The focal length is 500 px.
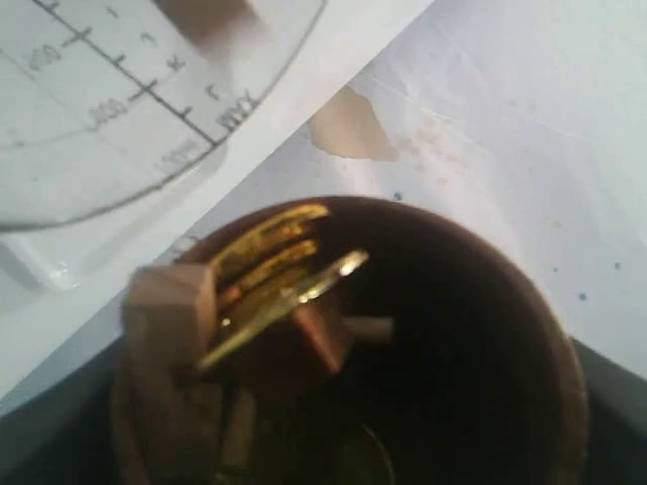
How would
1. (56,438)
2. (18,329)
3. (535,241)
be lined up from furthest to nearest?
(535,241), (18,329), (56,438)

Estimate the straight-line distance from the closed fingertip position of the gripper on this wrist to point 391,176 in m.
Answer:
0.572

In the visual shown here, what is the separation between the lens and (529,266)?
2.135 feet

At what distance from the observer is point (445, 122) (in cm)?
71.7

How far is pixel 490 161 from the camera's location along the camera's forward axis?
27.63 inches

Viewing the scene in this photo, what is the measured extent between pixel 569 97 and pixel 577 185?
0.471 ft

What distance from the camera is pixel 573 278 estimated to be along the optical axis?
652 millimetres

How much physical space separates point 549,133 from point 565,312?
25.9cm

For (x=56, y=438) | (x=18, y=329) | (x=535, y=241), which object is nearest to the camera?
(x=56, y=438)

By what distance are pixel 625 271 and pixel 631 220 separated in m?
0.074

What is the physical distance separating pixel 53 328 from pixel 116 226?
0.433ft

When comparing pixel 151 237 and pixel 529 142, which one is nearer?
pixel 151 237

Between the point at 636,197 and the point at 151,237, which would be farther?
the point at 636,197

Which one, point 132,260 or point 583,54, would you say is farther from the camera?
point 583,54

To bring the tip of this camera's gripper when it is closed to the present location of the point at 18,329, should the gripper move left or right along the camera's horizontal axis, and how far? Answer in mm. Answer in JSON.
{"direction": "left", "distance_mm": 239}

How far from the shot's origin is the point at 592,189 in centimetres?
69.8

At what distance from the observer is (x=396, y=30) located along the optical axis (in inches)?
26.24

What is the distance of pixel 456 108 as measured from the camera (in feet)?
2.387

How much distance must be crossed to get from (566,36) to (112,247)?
2.416 ft

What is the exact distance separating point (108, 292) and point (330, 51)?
1.077 feet

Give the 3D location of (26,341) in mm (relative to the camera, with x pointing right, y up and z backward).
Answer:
(-245, -100, -417)

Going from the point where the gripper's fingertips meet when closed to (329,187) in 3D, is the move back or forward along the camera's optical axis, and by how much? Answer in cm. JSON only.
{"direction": "forward", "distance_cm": 53.7}

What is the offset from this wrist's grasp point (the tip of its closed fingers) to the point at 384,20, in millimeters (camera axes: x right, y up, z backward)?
(73, 273, -481)

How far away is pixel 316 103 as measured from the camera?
59.9cm

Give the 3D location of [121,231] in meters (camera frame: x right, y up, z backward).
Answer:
(-0.161, -0.010, -0.403)

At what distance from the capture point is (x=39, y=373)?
51.2 cm

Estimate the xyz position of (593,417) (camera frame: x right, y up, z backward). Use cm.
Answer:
(3.8, -2.8, -7.1)
